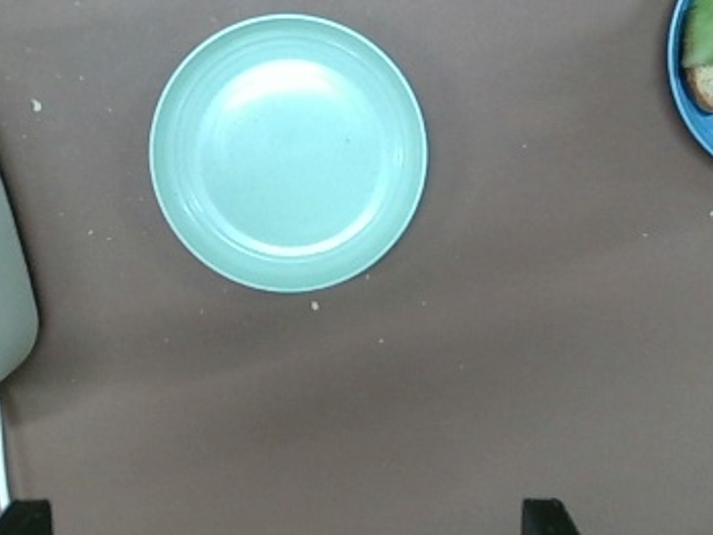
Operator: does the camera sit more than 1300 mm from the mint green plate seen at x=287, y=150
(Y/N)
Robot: N
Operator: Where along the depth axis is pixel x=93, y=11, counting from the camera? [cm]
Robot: The camera is 55.8 cm from pixel x=93, y=11.
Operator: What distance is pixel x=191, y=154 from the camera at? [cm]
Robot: It's roughly 57.2 cm from the lens.
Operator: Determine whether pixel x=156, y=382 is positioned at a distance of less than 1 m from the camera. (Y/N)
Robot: Y
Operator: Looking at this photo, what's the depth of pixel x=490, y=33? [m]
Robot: The camera is 0.574 m from pixel x=490, y=33.
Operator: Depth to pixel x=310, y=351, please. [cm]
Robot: 61.7 cm.
